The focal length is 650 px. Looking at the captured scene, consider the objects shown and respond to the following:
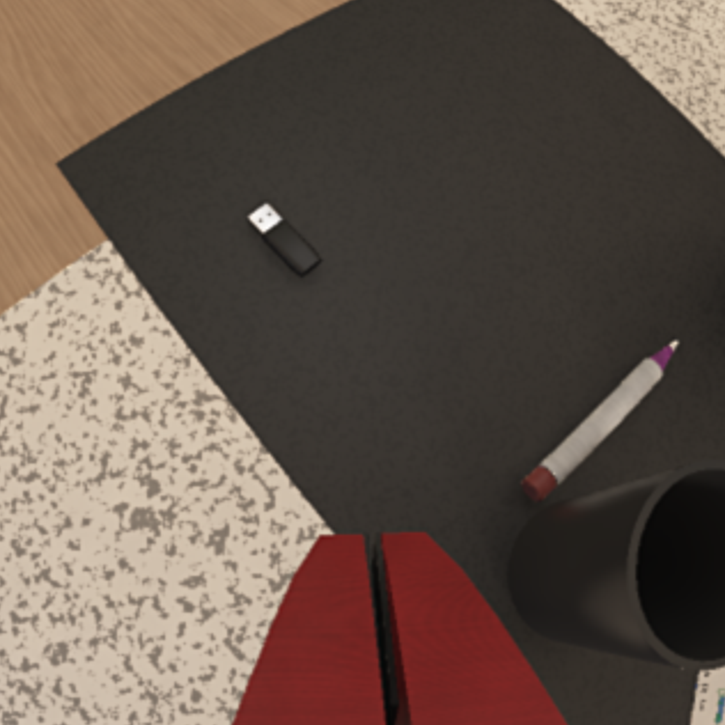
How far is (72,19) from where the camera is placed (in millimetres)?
1276

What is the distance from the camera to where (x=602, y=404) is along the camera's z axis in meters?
0.296

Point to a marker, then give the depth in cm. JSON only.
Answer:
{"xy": [595, 425], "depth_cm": 28.8}

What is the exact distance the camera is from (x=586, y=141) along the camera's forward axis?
0.354m

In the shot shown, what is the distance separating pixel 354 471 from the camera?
0.923ft

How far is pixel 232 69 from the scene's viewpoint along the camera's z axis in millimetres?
340

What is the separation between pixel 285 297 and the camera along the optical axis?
30.2cm

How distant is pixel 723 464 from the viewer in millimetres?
189

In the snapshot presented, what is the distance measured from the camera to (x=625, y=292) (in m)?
0.325

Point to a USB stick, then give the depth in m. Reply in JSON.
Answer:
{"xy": [285, 242], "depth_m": 0.302}
